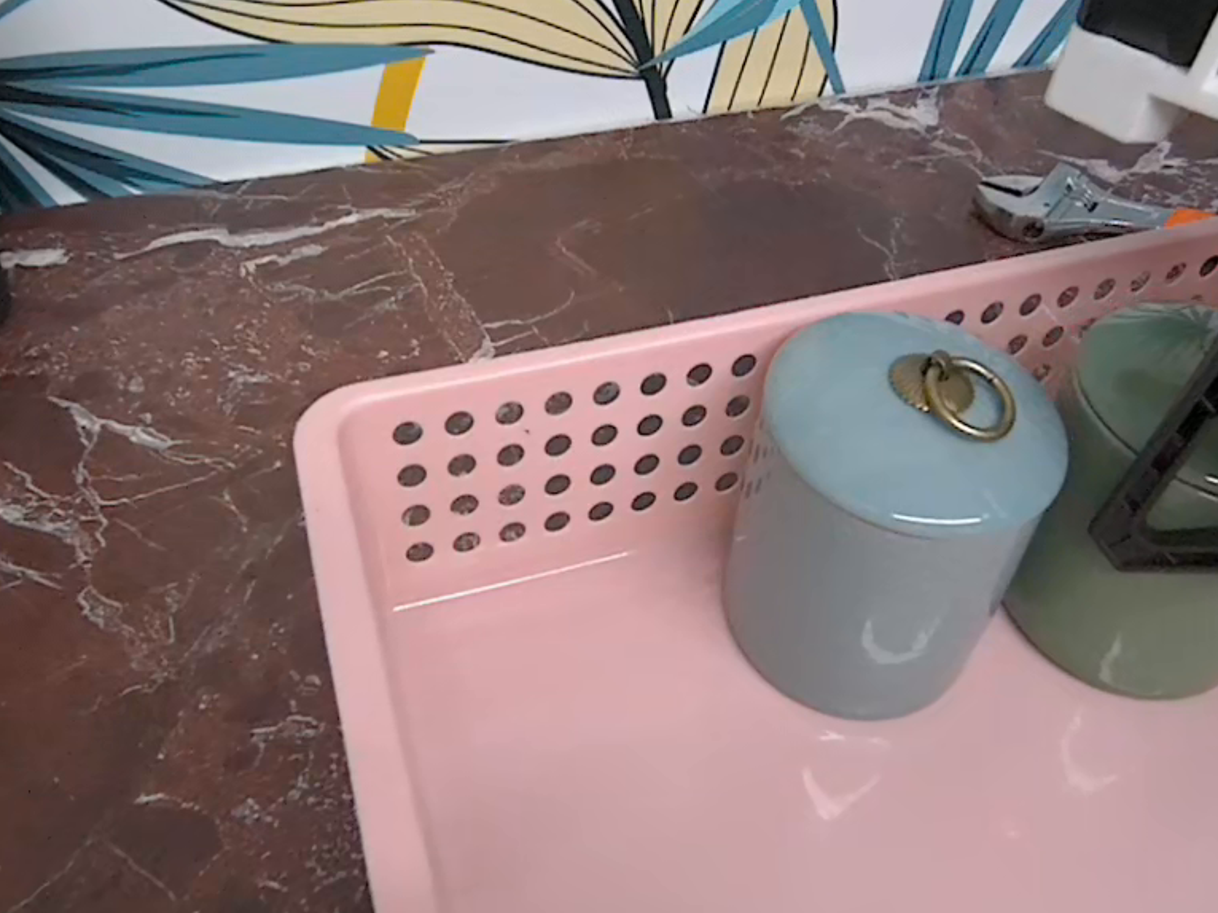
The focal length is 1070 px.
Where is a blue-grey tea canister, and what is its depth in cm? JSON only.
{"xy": [909, 443], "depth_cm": 26.8}
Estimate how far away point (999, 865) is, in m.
0.29
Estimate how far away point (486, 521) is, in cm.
32.9
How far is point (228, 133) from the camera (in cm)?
52.6
